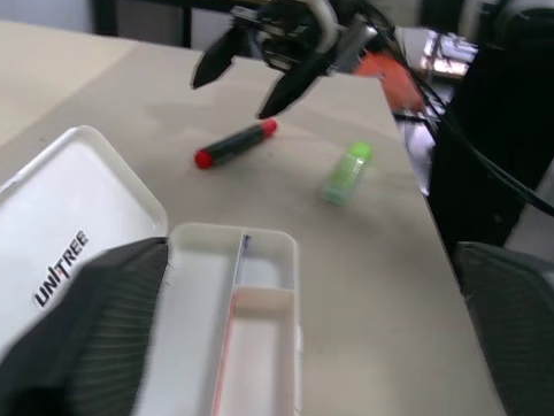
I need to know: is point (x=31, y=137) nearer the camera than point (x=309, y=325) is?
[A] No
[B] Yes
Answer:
A
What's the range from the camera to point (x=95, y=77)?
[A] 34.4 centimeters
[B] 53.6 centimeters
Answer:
B
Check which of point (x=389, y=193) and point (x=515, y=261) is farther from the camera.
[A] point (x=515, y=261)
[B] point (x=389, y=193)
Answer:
B
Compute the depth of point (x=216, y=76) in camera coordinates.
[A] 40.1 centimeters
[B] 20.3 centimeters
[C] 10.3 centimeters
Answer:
A
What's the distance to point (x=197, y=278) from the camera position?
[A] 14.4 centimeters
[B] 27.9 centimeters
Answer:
B
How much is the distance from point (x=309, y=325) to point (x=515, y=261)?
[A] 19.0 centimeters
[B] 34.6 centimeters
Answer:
A
